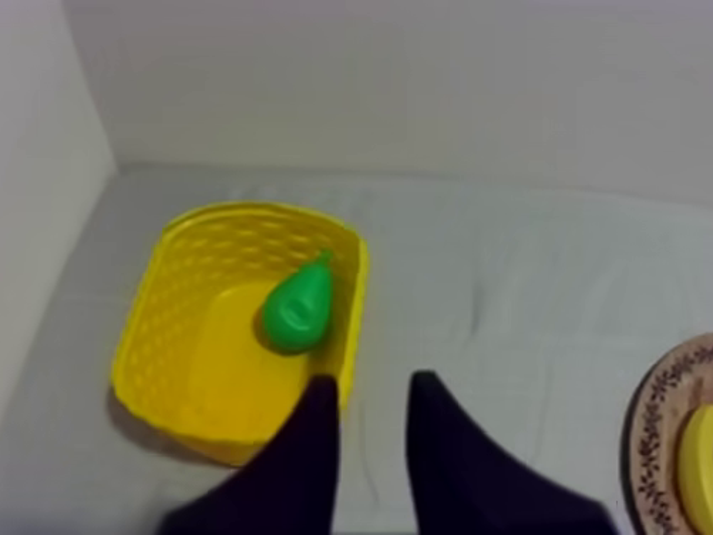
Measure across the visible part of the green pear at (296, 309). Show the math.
True size ≈ 8.0 cm
Edges: (296, 271), (296, 353)
Size in the image = 353 − 271 = 82 px
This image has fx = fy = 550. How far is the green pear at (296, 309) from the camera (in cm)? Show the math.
Depth = focal length × true size / size in the image = 550 × 8.0 / 82 = 53.7 cm
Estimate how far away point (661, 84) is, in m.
0.551
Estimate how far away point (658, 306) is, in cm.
58.4
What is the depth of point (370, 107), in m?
0.627
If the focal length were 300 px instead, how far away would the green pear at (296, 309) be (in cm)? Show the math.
Depth = focal length × true size / size in the image = 300 × 8.0 / 82 = 29.3 cm
